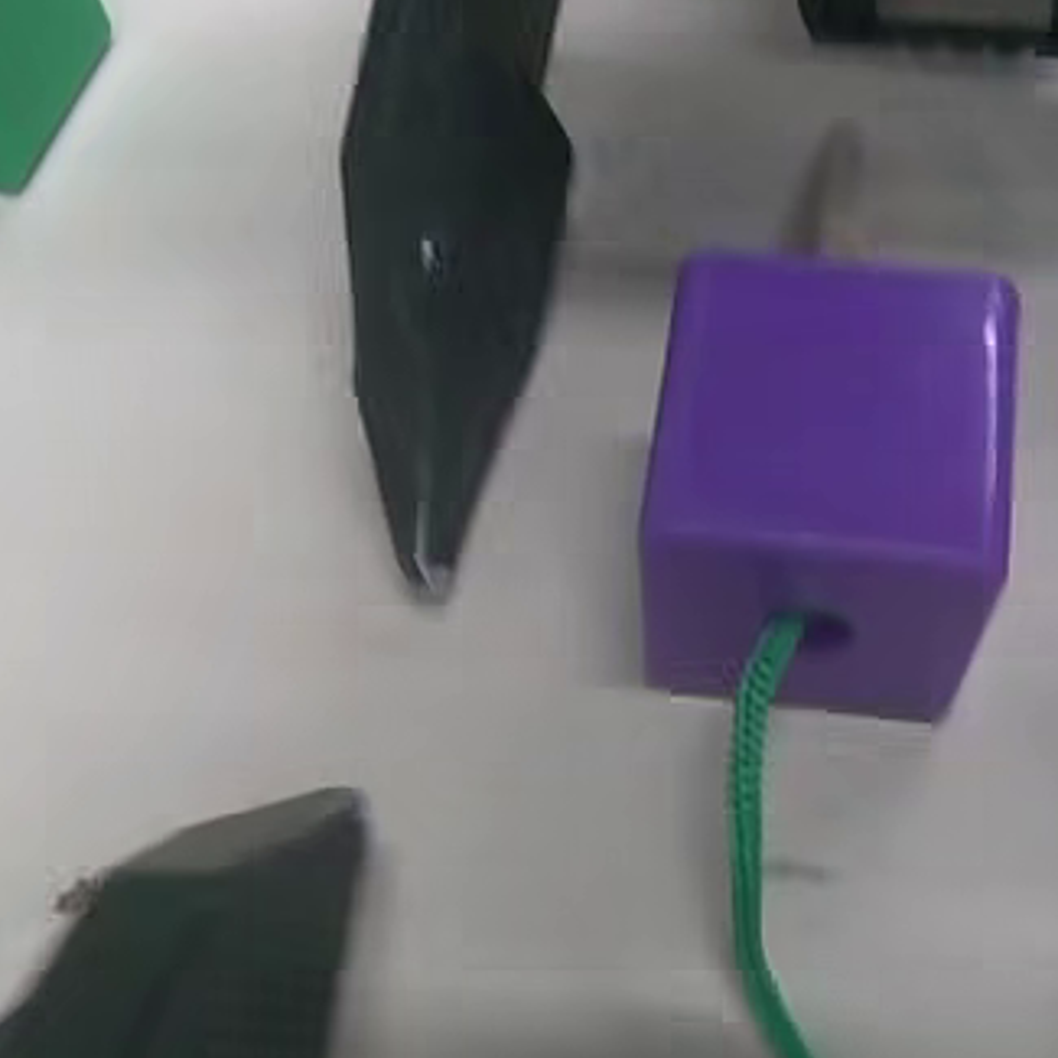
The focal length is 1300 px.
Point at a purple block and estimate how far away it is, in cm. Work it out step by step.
Pixel: (841, 398)
Opposite edges: (812, 704), (847, 266)
Apparent size = sqrt((847 - 812)^2 + (704 - 266)^2) = 439 px
Physical size ≈ 3.7 cm
Depth = focal length * physical size / apparent size = 1300 * 3.7 / 439 = 11.0 cm
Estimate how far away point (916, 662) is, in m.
0.11
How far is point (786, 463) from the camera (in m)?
0.10
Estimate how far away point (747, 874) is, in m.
0.11
